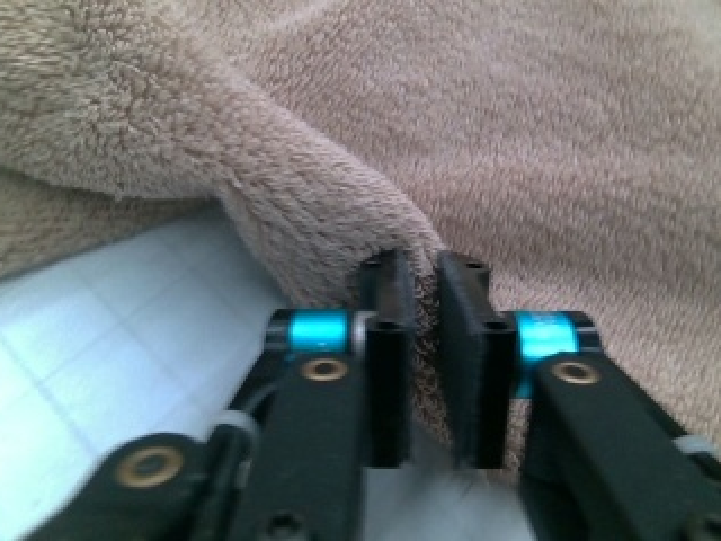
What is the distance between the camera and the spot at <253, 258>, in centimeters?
It's about 10.6 centimeters away.

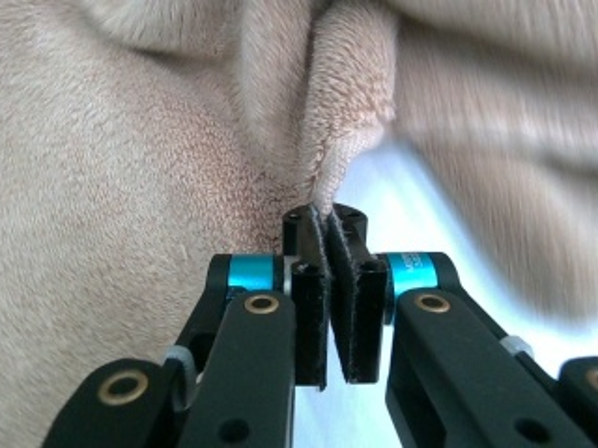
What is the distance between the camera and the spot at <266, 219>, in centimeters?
It's about 12.9 centimeters away.

